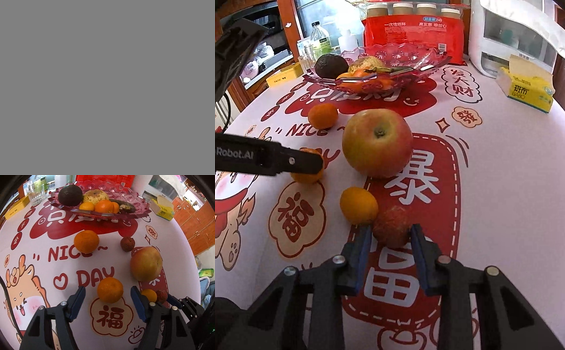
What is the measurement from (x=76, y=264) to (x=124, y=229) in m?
0.149

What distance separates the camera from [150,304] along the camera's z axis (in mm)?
69

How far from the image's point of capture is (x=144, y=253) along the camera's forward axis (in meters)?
0.119

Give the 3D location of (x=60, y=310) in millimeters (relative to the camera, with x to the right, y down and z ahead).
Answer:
(-43, 41, 61)

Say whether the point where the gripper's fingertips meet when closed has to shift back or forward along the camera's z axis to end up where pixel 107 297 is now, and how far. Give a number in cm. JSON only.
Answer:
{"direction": "back", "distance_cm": 2.0}

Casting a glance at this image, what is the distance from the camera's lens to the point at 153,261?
0.368ft

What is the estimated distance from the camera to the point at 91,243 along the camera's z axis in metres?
0.129

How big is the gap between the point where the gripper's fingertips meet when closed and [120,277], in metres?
0.038

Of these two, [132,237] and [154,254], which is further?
[132,237]

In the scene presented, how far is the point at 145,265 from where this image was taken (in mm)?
115

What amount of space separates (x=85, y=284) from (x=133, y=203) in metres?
0.269

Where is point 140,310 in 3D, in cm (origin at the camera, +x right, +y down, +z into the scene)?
(3.5, 4.6, 7.3)

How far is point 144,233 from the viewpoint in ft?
0.693

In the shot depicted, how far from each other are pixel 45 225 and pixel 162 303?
33.2 cm

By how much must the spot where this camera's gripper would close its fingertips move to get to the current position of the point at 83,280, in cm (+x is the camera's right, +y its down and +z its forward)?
(-4.0, -1.1, 0.8)

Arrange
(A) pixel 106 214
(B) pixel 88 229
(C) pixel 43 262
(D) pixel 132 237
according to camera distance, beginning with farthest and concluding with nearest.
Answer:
1. (D) pixel 132 237
2. (B) pixel 88 229
3. (C) pixel 43 262
4. (A) pixel 106 214

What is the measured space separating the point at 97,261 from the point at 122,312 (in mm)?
106

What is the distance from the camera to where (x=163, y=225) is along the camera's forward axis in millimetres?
275

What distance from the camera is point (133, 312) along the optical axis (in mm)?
138

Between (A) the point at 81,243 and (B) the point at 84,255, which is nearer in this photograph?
(A) the point at 81,243

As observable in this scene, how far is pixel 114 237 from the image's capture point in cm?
18.1

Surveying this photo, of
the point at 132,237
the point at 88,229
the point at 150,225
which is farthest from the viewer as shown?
the point at 150,225

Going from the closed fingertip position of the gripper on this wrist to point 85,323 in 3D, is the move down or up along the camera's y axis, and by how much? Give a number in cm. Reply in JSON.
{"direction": "down", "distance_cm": 6.3}

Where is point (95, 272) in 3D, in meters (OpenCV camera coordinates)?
(-0.021, 0.012, 0.147)

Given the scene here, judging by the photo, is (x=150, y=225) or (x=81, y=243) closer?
(x=81, y=243)

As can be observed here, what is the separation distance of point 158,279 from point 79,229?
8.81 inches

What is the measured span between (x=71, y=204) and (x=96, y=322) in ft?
0.788
